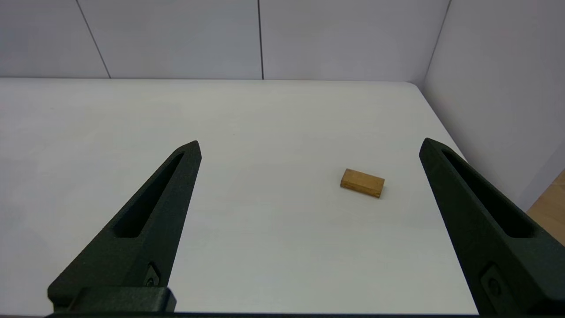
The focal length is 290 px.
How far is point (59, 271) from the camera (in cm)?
32.7
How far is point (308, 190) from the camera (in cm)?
42.4
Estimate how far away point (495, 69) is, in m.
0.44
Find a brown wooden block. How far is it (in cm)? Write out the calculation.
Pixel: (362, 182)
Endpoints: (342, 177), (382, 188)
Span in pixels = sqrt((382 - 342)**2 + (188 - 177)**2) = 41 px
Physical span ~ 5.8 cm
Distance = focal length * physical span / span in pixels = 290 * 5.8 / 41 = 41.0 cm
